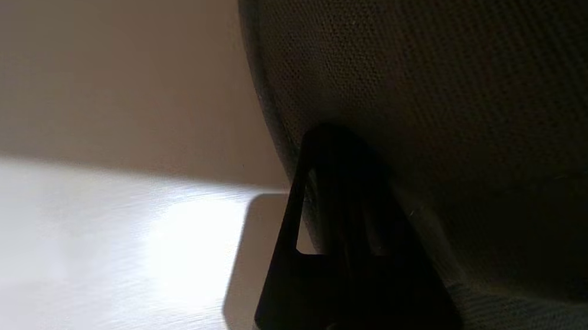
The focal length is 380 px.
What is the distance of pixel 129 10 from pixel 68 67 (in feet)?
0.092

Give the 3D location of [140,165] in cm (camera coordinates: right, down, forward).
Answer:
(-5.3, 0.0, 13.2)

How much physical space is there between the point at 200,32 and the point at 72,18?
41mm

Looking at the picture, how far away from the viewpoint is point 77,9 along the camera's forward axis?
4.81 inches

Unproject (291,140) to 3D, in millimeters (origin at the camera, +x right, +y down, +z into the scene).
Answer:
(-1, -9, 130)

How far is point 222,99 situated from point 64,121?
0.054 meters

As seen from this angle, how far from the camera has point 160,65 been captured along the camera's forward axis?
0.412 ft

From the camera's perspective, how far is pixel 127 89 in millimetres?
126

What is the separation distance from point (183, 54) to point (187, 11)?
0.014 m

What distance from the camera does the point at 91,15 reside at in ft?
0.401

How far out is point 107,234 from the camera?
0.140 meters

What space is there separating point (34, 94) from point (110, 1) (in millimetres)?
40

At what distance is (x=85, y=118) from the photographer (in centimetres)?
12.9

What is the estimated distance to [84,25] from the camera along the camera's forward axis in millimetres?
123

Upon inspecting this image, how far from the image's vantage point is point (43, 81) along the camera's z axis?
4.96 inches

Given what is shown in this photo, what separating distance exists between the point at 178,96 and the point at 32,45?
5.0 cm

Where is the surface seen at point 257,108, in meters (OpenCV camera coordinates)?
(-0.013, -0.020, 0.132)

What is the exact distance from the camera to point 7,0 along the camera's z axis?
123 mm
